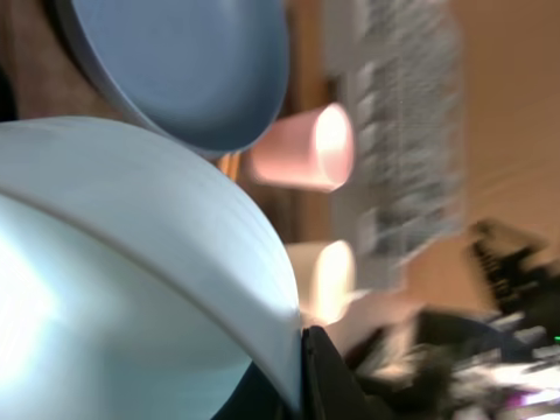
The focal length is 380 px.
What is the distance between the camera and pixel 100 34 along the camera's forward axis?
24.9 centimetres

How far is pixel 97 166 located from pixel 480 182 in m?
1.023

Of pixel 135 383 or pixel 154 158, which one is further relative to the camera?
pixel 135 383

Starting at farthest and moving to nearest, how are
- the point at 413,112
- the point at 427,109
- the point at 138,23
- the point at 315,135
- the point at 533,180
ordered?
the point at 533,180 → the point at 427,109 → the point at 413,112 → the point at 315,135 → the point at 138,23

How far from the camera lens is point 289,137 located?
34.6cm

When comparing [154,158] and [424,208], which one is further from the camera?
[424,208]

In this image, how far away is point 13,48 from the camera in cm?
21.2

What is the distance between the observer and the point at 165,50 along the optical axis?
0.965ft

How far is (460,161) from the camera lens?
3.118 feet

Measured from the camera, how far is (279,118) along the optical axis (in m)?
0.427

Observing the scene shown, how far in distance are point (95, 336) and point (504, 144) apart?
3.247ft

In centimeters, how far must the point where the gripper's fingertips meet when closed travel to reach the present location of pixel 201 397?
5.1

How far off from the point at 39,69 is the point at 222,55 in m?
0.156

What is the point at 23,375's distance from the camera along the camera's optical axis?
0.390 feet

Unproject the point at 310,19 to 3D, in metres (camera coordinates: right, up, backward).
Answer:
(0.040, 0.248, -0.489)

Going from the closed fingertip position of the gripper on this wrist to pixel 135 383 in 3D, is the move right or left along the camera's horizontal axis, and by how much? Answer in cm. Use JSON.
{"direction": "left", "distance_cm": 5.2}

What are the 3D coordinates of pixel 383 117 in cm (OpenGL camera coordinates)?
(13.3, 11.9, -48.1)

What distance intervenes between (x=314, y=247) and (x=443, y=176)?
64.8 centimetres

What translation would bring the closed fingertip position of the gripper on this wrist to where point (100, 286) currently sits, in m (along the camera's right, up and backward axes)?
(-0.064, 0.008, -0.037)

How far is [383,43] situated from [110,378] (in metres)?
0.471

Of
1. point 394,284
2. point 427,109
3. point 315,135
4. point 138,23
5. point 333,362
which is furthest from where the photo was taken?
point 427,109

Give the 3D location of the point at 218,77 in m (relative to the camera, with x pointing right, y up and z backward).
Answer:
(-0.054, 0.117, -0.336)

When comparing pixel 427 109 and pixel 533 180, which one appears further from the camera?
pixel 533 180

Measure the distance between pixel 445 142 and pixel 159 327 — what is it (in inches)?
35.08

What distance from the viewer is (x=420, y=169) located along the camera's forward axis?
0.804 m

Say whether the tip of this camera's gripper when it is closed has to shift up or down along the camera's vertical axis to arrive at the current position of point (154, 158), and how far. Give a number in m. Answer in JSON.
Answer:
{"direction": "up", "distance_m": 0.044}

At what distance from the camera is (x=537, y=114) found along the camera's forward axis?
33.21 inches
